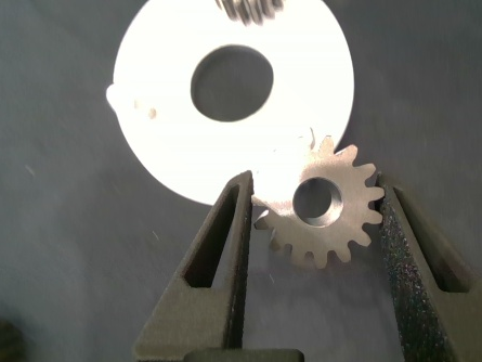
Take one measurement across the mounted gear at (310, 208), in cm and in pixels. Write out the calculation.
True size ≈ 3.5 cm
Edge pixels: (259, 229), (367, 187)
Size in pixels = √((367 − 259)² + (229 − 187)²) = 116 px
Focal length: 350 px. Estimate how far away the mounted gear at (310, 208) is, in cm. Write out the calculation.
Depth = focal length × true size / size in pixels = 350 × 3.5 / 116 = 10.6 cm
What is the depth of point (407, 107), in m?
0.199
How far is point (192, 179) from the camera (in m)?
0.198
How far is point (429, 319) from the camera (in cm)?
7.5
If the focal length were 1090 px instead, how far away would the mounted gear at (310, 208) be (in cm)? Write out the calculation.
Depth = focal length × true size / size in pixels = 1090 × 3.5 / 116 = 32.9 cm
